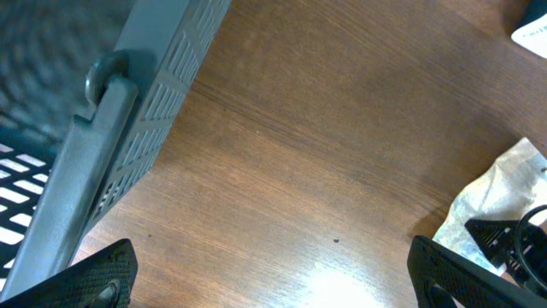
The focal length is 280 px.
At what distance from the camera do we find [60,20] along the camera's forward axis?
0.329m

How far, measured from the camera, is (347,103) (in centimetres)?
38.6

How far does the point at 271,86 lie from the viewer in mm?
372

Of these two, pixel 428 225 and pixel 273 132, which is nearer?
pixel 273 132

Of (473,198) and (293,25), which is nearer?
(293,25)

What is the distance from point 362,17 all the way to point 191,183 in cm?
32.4

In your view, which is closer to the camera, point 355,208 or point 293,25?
point 293,25

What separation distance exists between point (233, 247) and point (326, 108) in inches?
9.21

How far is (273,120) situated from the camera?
377 mm

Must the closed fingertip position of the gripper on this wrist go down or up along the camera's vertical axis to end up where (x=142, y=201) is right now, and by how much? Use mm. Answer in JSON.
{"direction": "down", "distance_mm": 29}

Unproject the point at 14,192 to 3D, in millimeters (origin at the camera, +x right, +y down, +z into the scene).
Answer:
(-241, 36, 255)

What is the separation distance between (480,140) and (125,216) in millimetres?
523

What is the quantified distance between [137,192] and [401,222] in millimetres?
379

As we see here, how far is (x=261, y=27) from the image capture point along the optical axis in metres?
0.363

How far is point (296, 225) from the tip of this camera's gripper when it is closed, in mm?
310

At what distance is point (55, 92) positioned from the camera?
0.337 meters

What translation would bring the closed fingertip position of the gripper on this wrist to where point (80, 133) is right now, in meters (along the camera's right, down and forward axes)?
(-0.084, -0.043, 0.025)

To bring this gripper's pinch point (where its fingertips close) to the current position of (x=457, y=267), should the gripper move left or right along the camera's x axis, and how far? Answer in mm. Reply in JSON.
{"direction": "right", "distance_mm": 49}

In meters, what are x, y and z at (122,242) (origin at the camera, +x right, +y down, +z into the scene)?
(-0.049, 0.028, 0.089)

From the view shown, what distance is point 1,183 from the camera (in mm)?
257

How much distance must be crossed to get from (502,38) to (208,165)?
1.510 ft

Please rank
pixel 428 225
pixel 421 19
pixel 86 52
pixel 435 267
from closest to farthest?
pixel 435 267 → pixel 86 52 → pixel 421 19 → pixel 428 225

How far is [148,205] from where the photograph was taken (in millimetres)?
371

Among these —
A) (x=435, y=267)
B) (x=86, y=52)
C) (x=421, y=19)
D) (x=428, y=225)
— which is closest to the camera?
(x=435, y=267)

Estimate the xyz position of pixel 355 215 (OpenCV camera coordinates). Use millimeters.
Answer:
(117, 89, 405)

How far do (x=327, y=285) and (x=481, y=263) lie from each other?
0.231m

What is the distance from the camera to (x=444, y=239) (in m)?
0.422
